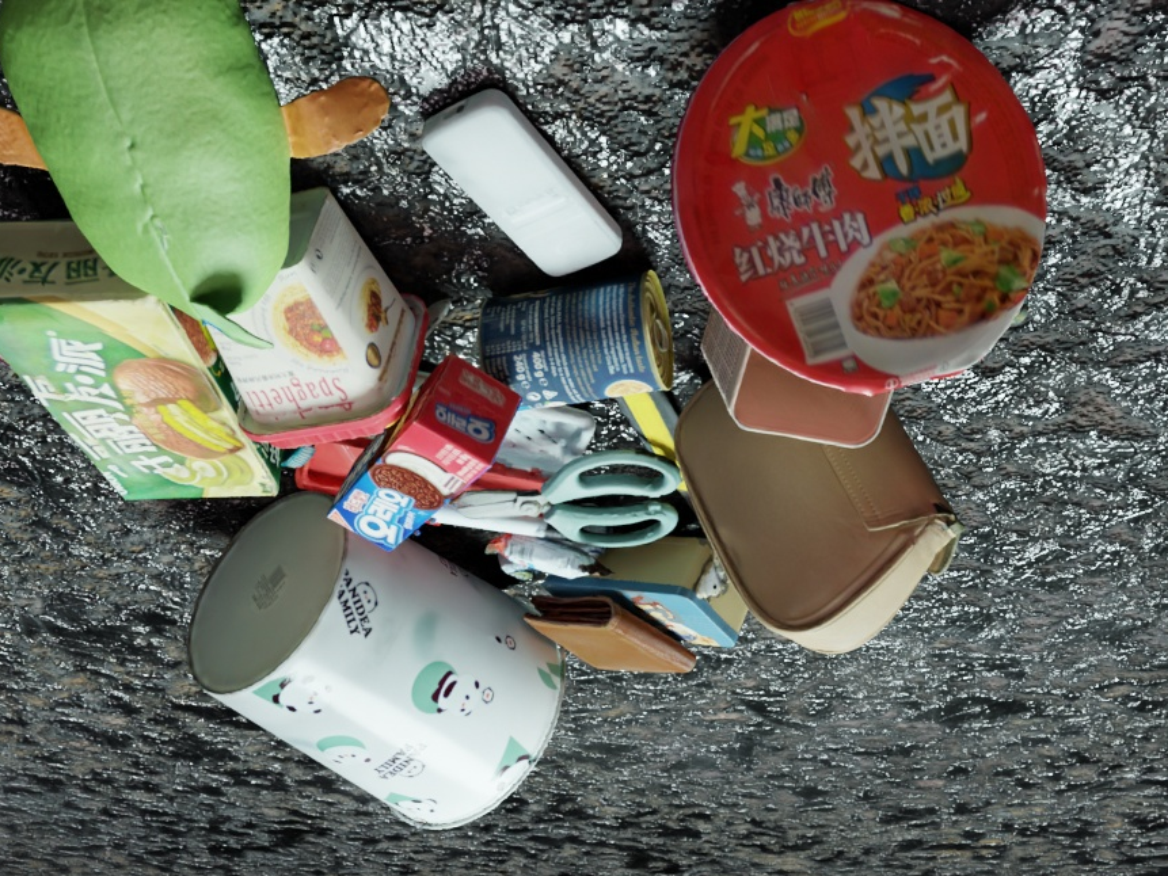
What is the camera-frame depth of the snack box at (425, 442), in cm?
82.7
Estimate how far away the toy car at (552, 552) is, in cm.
104.4
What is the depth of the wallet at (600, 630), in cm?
105.6
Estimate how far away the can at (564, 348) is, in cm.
78.6
